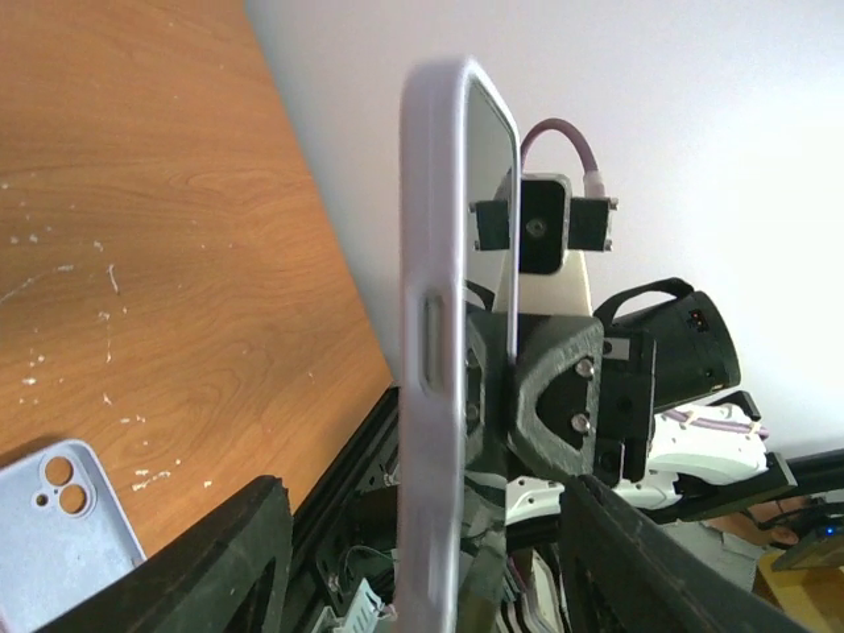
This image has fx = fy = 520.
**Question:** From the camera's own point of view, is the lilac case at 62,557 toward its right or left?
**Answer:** Left

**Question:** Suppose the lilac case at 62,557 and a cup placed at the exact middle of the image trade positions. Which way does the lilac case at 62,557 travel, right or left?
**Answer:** Right

